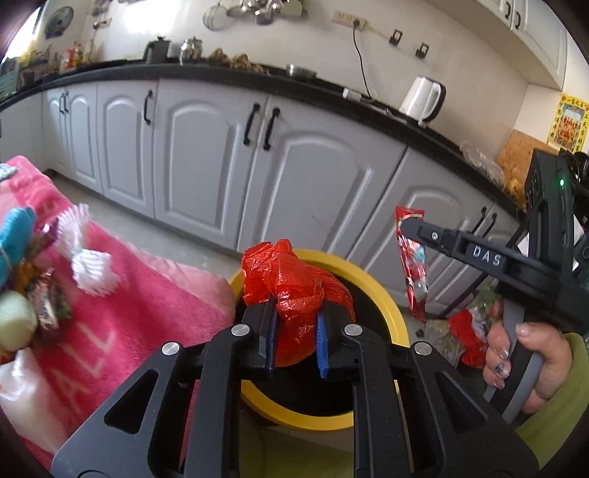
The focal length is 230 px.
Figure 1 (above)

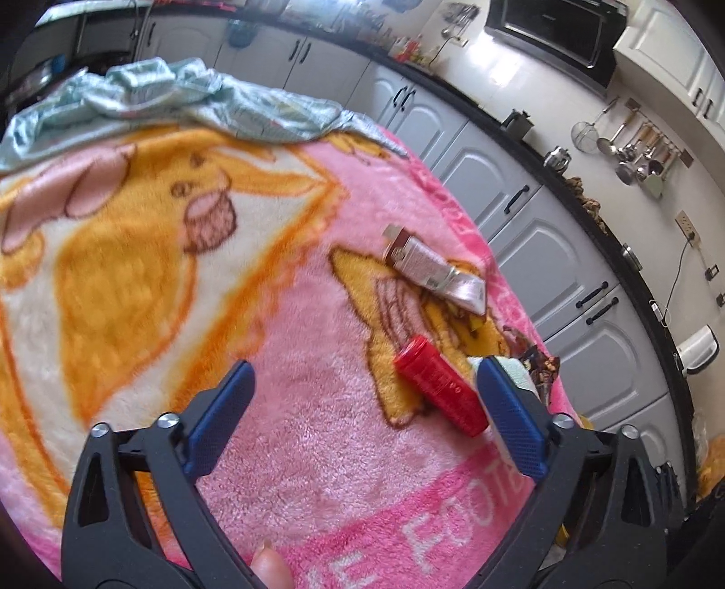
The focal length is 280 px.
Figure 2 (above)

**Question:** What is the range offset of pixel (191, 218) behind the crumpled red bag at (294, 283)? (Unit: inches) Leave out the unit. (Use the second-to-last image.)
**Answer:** 28.4

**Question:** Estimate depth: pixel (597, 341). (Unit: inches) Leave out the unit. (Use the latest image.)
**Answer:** 24.0

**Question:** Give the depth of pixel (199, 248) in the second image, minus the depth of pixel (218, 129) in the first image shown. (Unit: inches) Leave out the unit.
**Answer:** -16.3

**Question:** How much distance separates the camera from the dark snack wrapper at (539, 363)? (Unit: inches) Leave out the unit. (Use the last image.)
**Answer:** 10.1

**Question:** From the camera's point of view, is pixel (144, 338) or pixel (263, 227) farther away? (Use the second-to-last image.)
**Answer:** pixel (263, 227)

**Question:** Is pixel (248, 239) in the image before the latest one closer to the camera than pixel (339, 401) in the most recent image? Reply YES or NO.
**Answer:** NO

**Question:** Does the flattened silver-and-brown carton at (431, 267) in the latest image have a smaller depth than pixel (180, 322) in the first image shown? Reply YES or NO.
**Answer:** NO

